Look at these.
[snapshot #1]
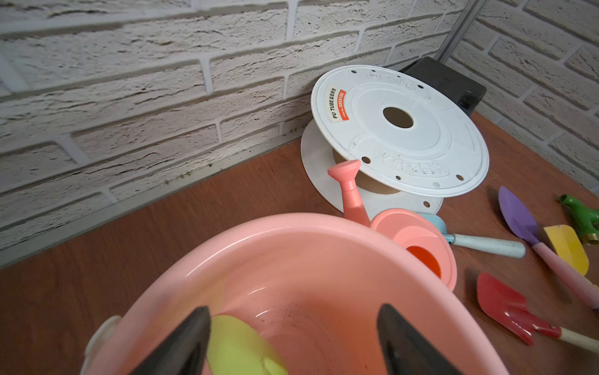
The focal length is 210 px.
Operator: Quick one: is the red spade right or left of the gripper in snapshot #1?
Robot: Right
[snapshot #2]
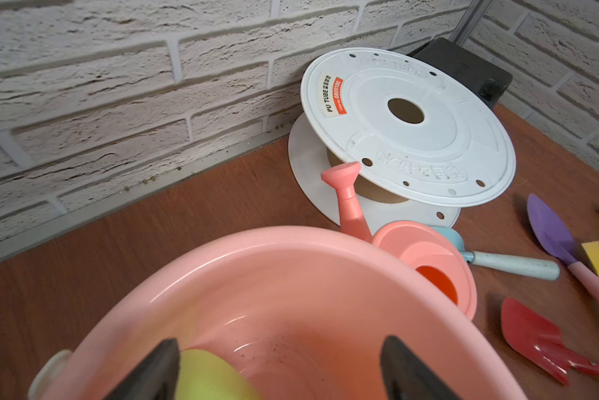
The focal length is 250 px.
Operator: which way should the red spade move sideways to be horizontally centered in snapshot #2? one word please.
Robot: Left
